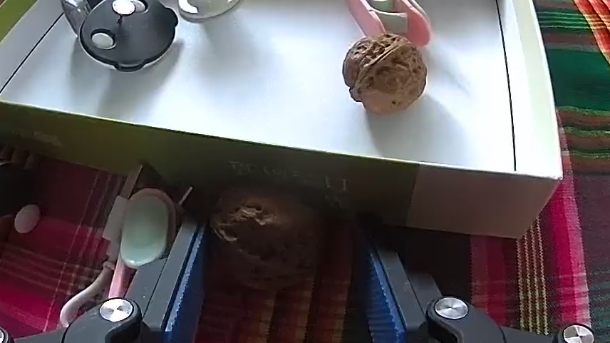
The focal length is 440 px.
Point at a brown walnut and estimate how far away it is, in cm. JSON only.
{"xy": [268, 244], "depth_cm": 10.5}
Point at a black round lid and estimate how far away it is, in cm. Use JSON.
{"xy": [129, 30], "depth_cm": 18.3}
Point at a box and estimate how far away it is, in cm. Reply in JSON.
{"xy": [531, 65], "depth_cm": 12.4}
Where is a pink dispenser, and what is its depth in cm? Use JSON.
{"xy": [385, 1], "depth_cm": 17.2}
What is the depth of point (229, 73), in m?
0.178
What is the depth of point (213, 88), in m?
0.174
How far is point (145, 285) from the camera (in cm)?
8.6
